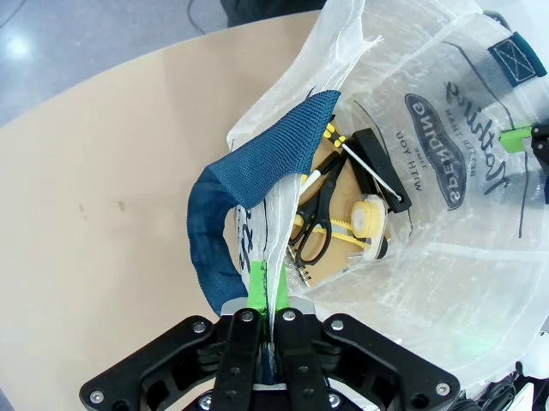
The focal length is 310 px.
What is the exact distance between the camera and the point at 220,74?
0.395 meters

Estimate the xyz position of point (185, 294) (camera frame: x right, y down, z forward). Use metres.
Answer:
(-0.114, 0.109, 0.381)

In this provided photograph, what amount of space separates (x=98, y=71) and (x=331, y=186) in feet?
4.324

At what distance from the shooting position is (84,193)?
0.356m

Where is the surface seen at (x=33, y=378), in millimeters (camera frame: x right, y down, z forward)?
(-377, 264, 325)

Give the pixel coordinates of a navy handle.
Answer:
(249, 188)

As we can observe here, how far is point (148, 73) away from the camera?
0.374m

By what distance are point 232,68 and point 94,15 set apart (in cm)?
136.5

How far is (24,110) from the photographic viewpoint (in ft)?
3.579

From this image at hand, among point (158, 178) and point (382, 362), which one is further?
point (158, 178)

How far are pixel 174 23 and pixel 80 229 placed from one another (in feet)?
4.207

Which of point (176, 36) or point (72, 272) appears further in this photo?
point (176, 36)

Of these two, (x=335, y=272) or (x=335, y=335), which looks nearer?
(x=335, y=335)

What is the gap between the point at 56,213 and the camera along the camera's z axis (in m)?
0.347

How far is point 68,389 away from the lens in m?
0.338

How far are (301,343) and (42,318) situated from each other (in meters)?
0.433

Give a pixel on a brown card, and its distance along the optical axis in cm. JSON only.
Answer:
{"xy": [343, 252], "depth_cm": 41.8}

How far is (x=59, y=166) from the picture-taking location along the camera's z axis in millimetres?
349

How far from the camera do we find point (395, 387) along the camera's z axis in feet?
0.255
